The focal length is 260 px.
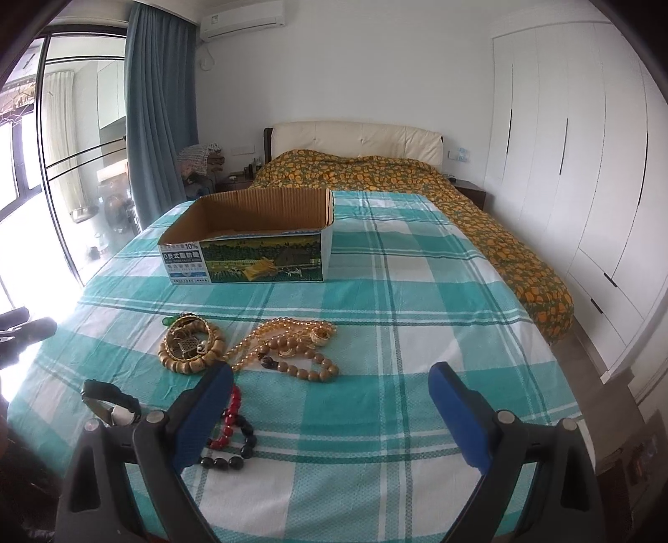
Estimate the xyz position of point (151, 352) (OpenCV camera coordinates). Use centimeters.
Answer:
(-23.6, 8.4, 27.4)

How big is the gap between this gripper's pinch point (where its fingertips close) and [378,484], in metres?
0.137

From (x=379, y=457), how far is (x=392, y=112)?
2670 mm

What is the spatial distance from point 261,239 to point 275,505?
31.8 centimetres

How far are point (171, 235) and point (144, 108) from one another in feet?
5.622

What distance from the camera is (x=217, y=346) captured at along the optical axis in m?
0.274

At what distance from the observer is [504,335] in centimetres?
29.0

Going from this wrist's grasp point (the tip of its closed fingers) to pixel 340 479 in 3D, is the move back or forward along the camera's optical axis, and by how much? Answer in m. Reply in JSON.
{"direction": "forward", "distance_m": 0.041}

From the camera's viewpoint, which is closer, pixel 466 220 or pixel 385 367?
pixel 385 367

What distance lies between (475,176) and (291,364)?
9.789 ft

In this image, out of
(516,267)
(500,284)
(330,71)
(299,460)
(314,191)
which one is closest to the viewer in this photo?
(299,460)

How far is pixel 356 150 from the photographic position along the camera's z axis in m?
2.102

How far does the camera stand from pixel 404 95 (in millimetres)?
1901

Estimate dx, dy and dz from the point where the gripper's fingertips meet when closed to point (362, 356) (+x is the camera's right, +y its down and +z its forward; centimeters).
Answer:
(3.6, 4.0, 15.1)

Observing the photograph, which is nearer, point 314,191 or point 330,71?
point 314,191

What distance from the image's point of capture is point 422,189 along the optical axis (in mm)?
1829

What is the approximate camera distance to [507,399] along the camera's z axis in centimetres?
21.4

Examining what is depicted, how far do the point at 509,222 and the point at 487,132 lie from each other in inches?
41.94

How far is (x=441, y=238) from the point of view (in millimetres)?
518

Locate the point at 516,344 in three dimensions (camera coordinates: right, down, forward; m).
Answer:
(0.252, 0.075, 0.273)

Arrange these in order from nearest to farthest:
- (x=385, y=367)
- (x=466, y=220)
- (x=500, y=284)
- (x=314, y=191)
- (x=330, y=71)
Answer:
1. (x=385, y=367)
2. (x=500, y=284)
3. (x=314, y=191)
4. (x=466, y=220)
5. (x=330, y=71)

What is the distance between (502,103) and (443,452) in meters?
3.022

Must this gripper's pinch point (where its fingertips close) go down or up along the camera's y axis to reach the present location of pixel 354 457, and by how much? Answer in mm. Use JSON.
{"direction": "down", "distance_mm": 109}

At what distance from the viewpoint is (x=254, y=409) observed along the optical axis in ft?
0.740

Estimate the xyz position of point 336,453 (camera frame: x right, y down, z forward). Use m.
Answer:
(0.006, 0.144, 0.191)

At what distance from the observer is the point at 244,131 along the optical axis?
7.062ft

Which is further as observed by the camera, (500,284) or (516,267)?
(516,267)
